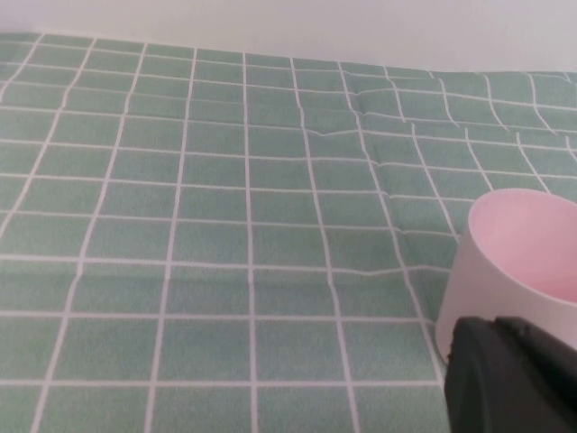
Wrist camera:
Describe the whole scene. A green surface with a grid of pale lines fills most of the view, with a plain light area beyond its far edge. A pink cup stands on the right, partly cut off by the edge of the photo. Part of a dark gripper shows in the lower right corner, in front of the cup.
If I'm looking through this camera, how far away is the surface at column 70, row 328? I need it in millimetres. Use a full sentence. Relative to the camera, the surface at column 70, row 328 sits at a depth of 294 millimeters.
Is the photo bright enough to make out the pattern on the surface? Yes, the lighting is even and the grid of pale lines is easy to see.
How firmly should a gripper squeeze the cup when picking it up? Gently, so it isn't crushed or tipped.
